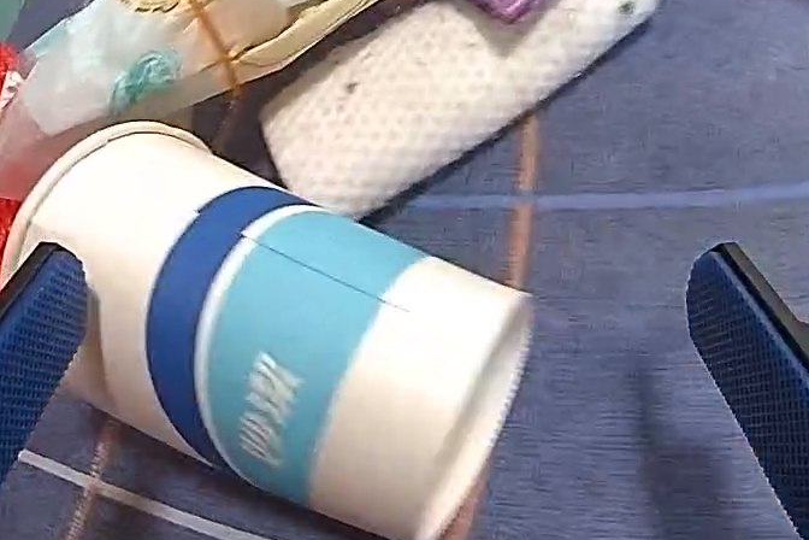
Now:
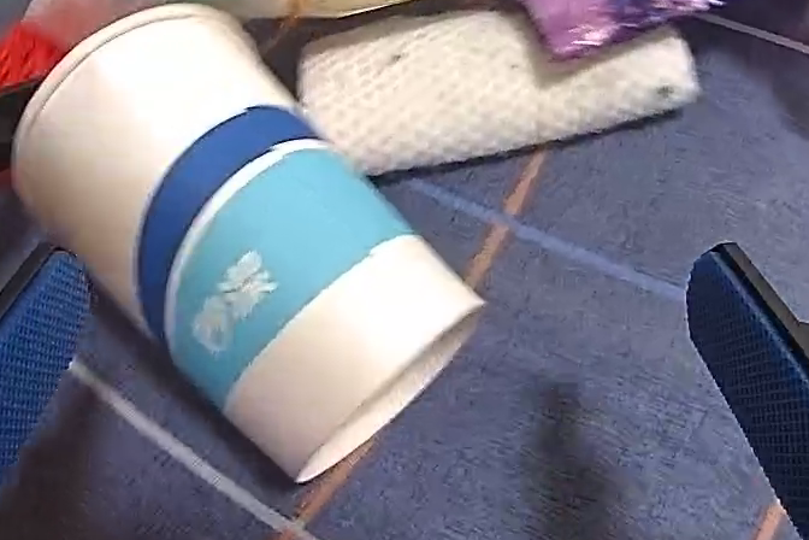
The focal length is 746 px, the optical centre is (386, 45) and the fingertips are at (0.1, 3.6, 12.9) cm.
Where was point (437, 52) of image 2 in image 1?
[389, 64]
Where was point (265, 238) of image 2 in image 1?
[274, 328]
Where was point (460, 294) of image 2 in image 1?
[498, 297]
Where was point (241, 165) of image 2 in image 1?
[220, 262]
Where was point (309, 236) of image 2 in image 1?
[317, 309]
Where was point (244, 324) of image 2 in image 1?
[290, 427]
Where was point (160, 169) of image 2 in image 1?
[145, 296]
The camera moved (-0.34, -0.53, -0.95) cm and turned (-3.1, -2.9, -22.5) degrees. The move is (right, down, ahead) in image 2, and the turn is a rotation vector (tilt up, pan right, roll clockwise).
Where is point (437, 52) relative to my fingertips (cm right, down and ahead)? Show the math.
Same point in image 1: (389, 64)
Lens distortion: small
With the camera's turn undone = (389, 64) rotated by (3.1, 2.9, 22.5) degrees = (426, 32)
Disparity in y = 32 - 52 = -20 px
Pixels from centre = 32 - 45 = -13 px
Depth = (focal length * move down - pixels from centre * move ahead) / disparity = (746 * (-0.53) - (-13) * (-0.95)) / (-20) = (-395.38 - 12.35) / (-20) = -407.73 / (-20) = 20.4 cm
Right of the camera = (x - centre x) * depth / focal length = (437 - 386) * 20.4 / 746 = 1.4 cm
Down from the camera = (y - centre y) * depth / focal length = (52 - 45) * 20.4 / 746 = 0.2 cm
Offset = (right, down, depth) - fingertips = (1.4, 0.2, 20.4) - (0.1, 3.6, 12.9) = (1.3, -3.4, 7.5) cm
Between the fingers? no
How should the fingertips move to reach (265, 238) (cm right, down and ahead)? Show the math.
Same point in image 1: (274, 328)
Lens distortion: too large to triangulate
Depth ≈ 12.4 cm
Right of the camera = (x - centre x) * depth / focal length = (265 - 386) * 12.4 / 746 = -2.0 cm
Down from the camera = (y - centre y) * depth / focal length = (238 - 45) * 12.4 / 746 = 3.2 cm
Offset = (right, down, depth) - fingertips = (-2.0, 3.2, 12.4) - (0.1, 3.6, 12.9) = (-2.1, -0.4, -0.5) cm
Between the fingers? maybe
